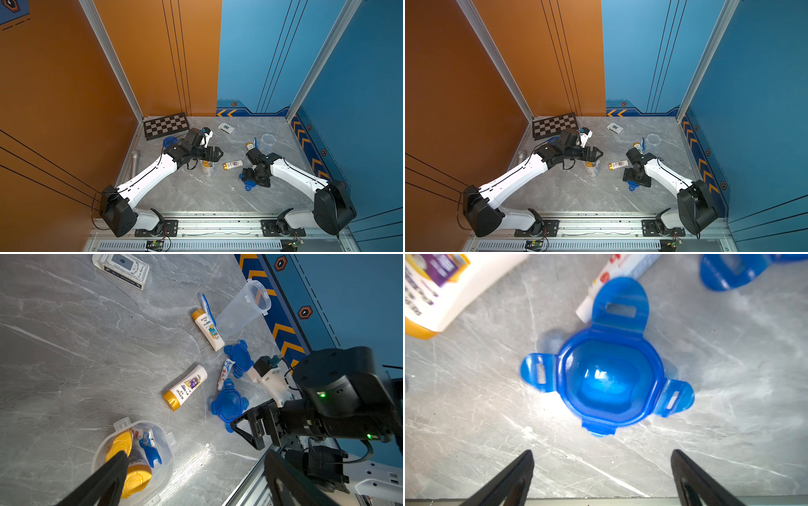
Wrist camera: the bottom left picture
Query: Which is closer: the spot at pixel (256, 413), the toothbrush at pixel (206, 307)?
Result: the spot at pixel (256, 413)
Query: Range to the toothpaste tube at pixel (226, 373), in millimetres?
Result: 398 millimetres
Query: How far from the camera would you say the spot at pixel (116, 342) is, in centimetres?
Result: 29.5 centimetres
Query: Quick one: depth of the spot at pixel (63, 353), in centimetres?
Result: 25.0 centimetres
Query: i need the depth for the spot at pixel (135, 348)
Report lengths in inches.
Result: 12.2 inches
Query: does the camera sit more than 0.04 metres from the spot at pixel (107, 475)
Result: yes
